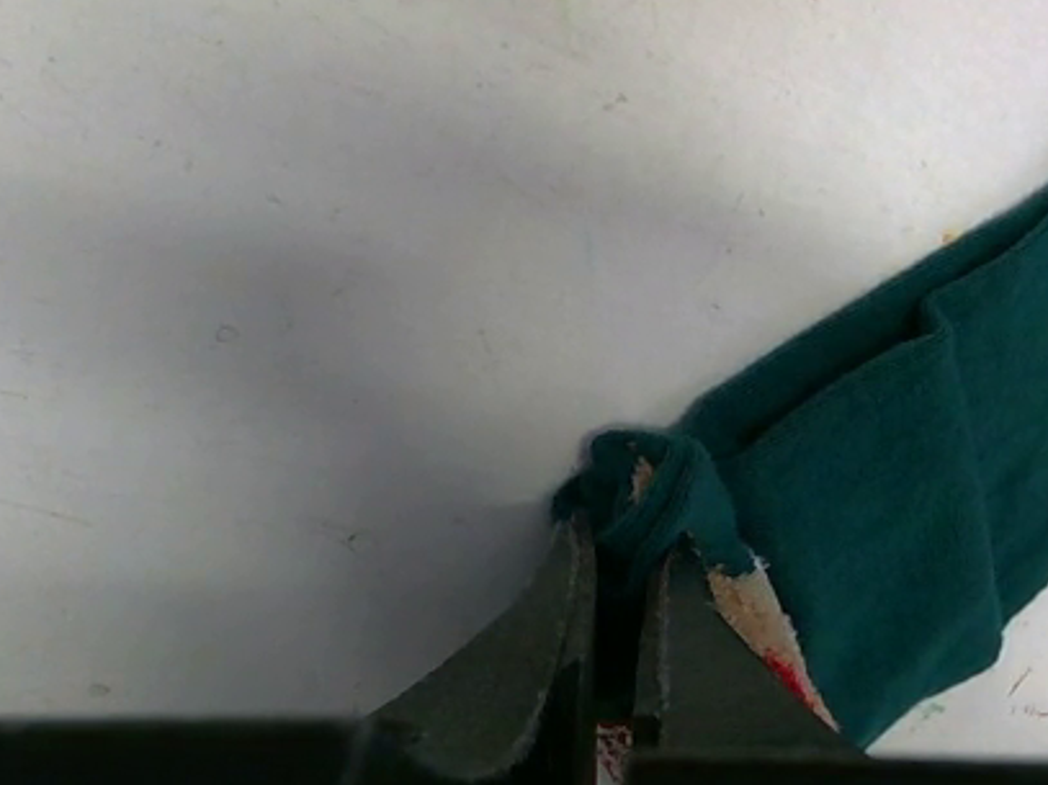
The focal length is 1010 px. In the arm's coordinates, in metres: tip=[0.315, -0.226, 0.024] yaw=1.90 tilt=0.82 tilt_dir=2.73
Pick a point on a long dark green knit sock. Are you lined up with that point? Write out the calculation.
Long dark green knit sock: at (928, 449)
Going straight down, the gripper lands at: (583, 517)
Offset right in the image ≈ 0.067 m
Offset up in the image ≈ 0.002 m
Image right, in the arm's axes = (cos(yaw), sin(yaw)) = (cos(1.90), sin(1.90)) = (-0.323, 0.946)
Image up, in the arm's axes = (-sin(yaw), cos(yaw)) = (-0.946, -0.323)
Move = offset right × image right + offset up × image up = 0.067 × (-0.323, 0.946) + 0.002 × (-0.946, -0.323) = (-0.024, 0.063) m
Goal = tip + move = (0.315, -0.226) + (-0.024, 0.063) = (0.291, -0.163) m
Length of the move = √((-0.024)² + 0.063²) = 0.067 m
Lined up (within 0.02 m)? 0.067 ≥ 0.02, so no
